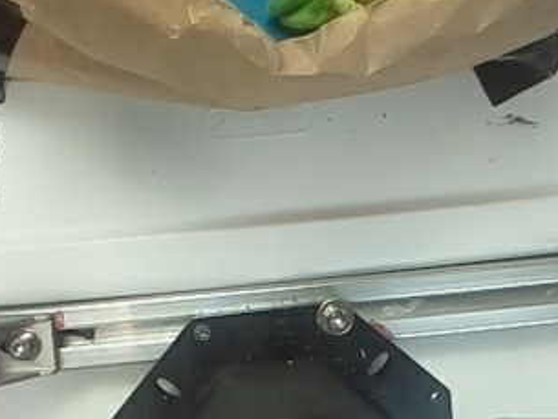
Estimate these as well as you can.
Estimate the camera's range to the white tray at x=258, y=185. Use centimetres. Estimated at 28 cm.
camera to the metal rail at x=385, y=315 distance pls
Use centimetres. The depth is 28 cm.
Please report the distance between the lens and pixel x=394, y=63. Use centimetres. I'd estimate 16 cm.
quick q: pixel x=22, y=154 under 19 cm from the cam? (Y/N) N
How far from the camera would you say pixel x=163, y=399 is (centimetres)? Looks like 27 cm.
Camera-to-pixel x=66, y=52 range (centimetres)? Close to 20 cm.
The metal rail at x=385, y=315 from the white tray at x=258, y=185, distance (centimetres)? I get 8 cm.
